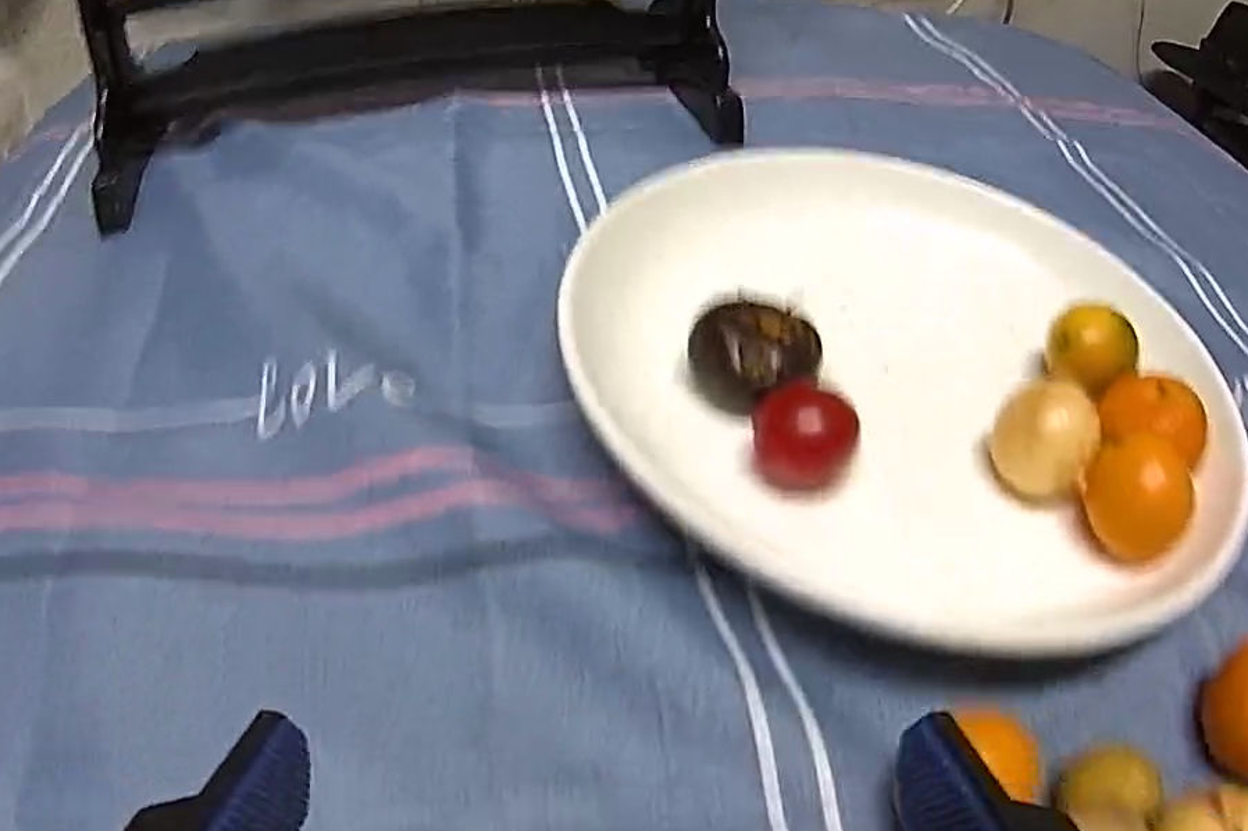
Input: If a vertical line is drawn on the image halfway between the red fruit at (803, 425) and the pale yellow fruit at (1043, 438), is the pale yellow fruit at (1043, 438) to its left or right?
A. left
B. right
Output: B
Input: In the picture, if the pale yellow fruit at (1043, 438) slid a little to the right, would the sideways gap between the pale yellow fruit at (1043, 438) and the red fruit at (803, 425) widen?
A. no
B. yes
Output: B
